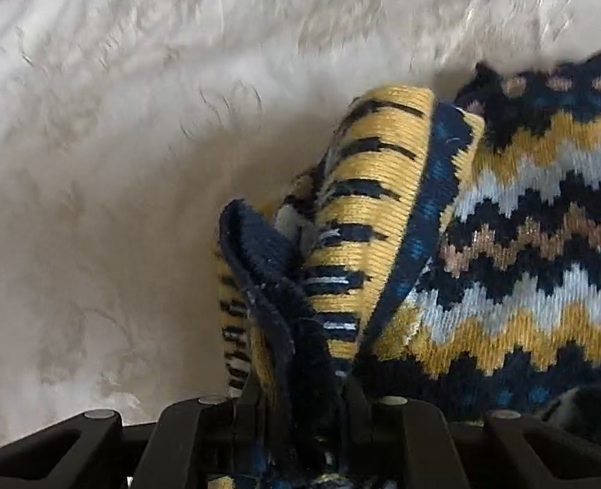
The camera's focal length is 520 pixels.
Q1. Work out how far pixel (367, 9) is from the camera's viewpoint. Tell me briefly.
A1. Maybe 27.5 centimeters.

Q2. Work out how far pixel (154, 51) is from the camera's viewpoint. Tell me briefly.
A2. Maybe 35.2 centimeters.

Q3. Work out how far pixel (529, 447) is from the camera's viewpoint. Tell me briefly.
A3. Maybe 7.5 centimeters.

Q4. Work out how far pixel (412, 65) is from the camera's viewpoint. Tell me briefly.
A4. Maybe 24.8 centimeters.

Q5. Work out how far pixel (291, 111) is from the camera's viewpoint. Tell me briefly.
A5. Maybe 27.2 centimeters.

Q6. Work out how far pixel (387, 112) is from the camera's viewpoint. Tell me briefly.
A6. Maybe 16.7 centimeters.

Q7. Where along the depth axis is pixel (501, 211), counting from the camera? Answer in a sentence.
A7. I'd estimate 17.1 centimeters.

